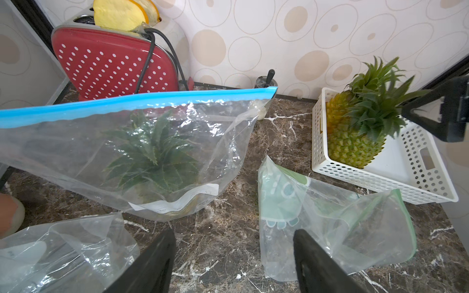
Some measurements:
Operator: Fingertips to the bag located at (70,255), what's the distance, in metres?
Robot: roughly 0.269 meters
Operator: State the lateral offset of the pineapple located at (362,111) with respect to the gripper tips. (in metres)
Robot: 0.310 meters to the right
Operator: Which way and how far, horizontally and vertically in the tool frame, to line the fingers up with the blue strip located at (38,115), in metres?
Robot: 0.129 meters to the left; 0.056 meters up
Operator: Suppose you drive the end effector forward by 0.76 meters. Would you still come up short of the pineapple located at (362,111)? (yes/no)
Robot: no
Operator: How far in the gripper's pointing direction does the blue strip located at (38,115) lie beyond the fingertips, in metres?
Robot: roughly 0.044 meters
